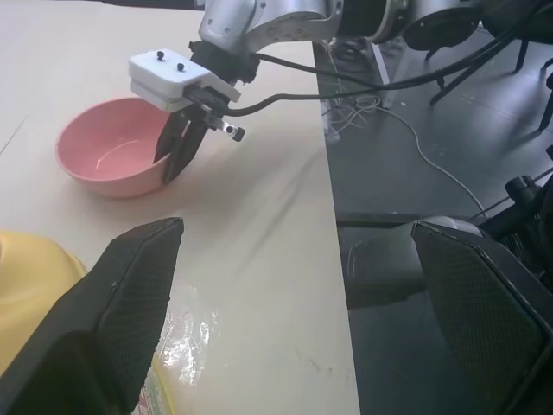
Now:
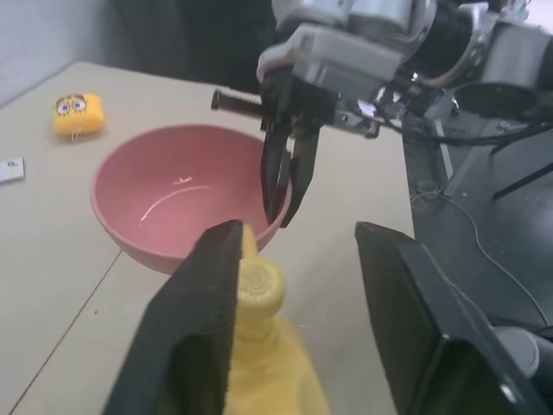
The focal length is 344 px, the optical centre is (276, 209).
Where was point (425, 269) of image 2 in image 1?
on the gripper
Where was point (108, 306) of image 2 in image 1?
out of view
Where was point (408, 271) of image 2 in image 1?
on the gripper
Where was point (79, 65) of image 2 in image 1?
out of view
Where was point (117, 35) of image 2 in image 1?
out of view
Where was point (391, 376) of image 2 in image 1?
on the gripper
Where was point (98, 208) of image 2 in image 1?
moved
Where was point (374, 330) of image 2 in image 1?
on the gripper
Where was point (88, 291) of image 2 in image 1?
out of view
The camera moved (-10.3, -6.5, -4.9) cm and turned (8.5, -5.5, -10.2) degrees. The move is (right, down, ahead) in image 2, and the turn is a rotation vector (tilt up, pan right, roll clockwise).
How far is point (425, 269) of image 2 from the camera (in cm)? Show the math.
Same point in image 1: it moves with the camera, so can't triangulate
Depth ~ 6.6 cm
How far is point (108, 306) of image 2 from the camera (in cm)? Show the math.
Same point in image 1: out of view, so can't triangulate
Depth ~ 35.9 cm
